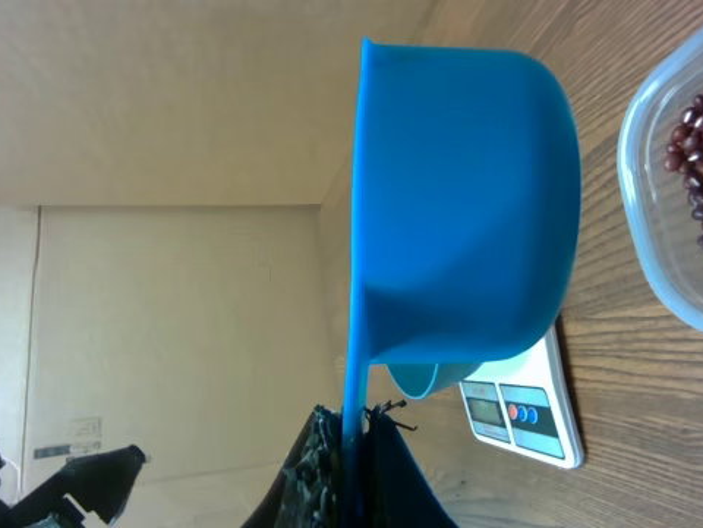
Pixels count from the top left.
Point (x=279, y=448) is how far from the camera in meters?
1.134
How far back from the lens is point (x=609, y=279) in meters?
0.312
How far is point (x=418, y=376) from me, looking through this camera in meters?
0.418
